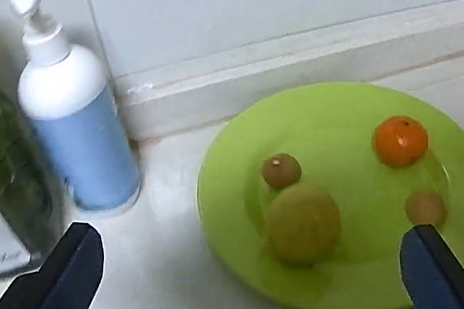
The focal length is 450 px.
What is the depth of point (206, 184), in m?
0.327
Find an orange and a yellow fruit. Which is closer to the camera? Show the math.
Orange: pixel (402, 142), depth ≈ 32.7 cm
Yellow fruit: pixel (303, 222), depth ≈ 26.5 cm
Compare the depths: 26.5 < 32.7
Closer to the camera: yellow fruit
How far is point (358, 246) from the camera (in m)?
0.294
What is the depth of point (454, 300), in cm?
7.9
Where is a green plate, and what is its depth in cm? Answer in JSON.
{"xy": [324, 125], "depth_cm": 38.3}
